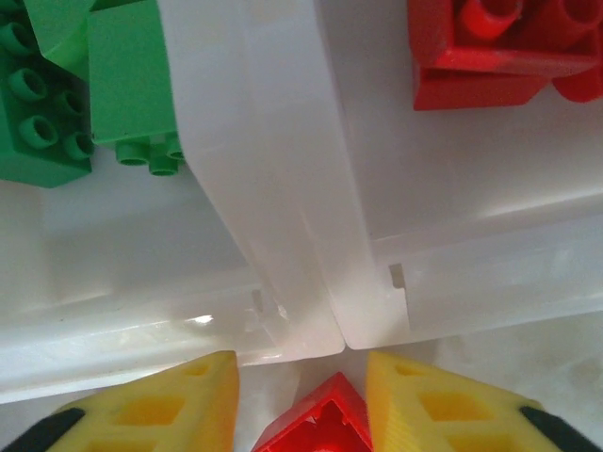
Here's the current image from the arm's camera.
(1) If the robot turns its camera a little to the right, does the green brick @ 47,148 move toward the middle of the view?
Solution: no
(2) Putting the red lego @ 327,421 and the green brick @ 47,148 in a lunchbox without changing their sideways order in the image, on which side does the red lego @ 327,421 end up: left or right?
Solution: right
(3) Suppose the image is a map with north at the top. Is the green brick @ 47,148 north of the red lego @ 327,421?
Solution: yes
